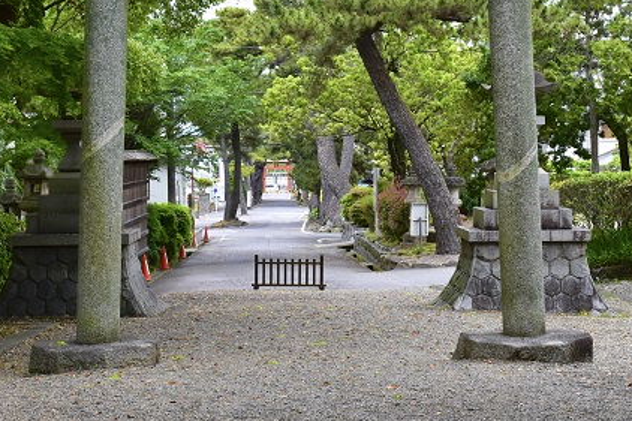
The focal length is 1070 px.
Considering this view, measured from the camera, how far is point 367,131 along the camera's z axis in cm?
3555

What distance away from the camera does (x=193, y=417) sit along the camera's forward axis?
6.29 m

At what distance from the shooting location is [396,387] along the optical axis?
719 cm

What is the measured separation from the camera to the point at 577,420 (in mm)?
6061

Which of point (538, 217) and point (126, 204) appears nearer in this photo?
point (538, 217)

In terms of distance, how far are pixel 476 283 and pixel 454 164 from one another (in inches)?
739

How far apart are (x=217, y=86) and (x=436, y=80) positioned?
259 inches

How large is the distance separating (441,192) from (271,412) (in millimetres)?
18506

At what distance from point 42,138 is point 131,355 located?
2.91m

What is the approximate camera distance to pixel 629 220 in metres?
19.9

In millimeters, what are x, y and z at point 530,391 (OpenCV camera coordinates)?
(1380, 1162, 6966)

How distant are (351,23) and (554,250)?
10.7 m

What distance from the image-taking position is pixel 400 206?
2901cm

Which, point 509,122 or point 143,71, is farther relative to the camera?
point 143,71

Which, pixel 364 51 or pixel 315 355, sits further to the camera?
pixel 364 51

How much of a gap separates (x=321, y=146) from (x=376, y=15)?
20667mm

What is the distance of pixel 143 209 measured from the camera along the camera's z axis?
15.8 m

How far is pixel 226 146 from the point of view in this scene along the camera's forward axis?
59815 millimetres

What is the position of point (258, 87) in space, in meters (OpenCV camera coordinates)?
(-2.46, -5.24, 45.44)

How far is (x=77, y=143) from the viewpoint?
1350cm

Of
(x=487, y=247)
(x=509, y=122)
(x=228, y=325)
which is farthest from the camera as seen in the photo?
(x=487, y=247)

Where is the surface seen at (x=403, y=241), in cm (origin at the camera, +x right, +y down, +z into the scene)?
(231, 83, 2841)

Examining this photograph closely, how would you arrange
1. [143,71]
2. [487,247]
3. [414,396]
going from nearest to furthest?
[414,396], [487,247], [143,71]
